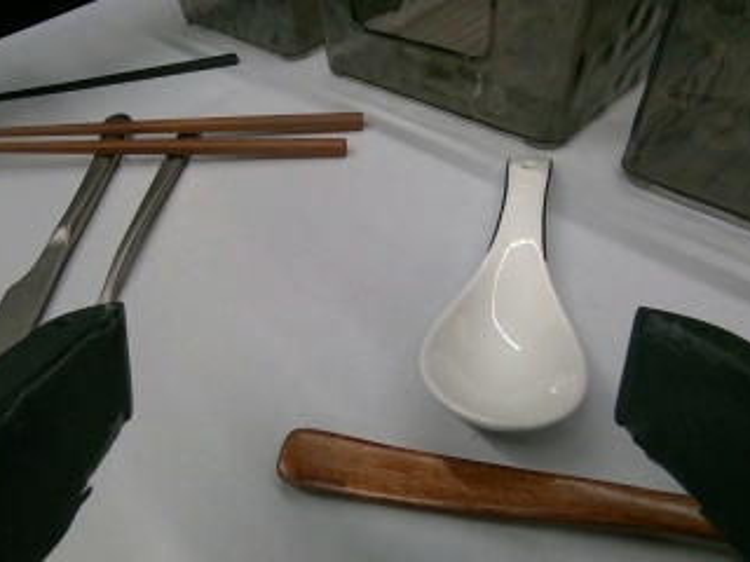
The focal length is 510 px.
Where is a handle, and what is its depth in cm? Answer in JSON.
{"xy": [333, 462], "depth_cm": 13.5}
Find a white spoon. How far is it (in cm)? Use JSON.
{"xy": [502, 357], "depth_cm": 14.1}
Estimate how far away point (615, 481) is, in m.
0.124
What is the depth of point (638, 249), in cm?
17.0
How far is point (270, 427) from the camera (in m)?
0.152
